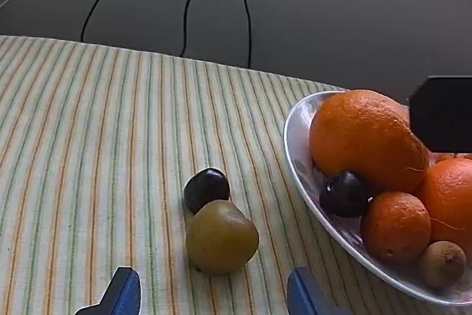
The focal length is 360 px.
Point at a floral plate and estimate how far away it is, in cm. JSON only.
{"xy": [296, 137], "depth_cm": 21.0}
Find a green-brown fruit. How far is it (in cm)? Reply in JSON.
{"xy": [222, 238], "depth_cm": 15.4}
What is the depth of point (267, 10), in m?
0.431
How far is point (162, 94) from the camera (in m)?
0.250
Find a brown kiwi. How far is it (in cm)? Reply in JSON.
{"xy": [441, 261], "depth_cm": 15.2}
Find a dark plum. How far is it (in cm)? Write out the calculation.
Location: (206, 189)
Opposite edges: (183, 199), (227, 179)
Apparent size = sqrt((227 - 183)**2 + (199 - 179)**2) = 48 px
Actual size ~ 2.5 cm
Distance = focal length * actual size / apparent size = 360 * 2.5 / 48 = 18.8 cm
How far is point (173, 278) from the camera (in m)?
0.161
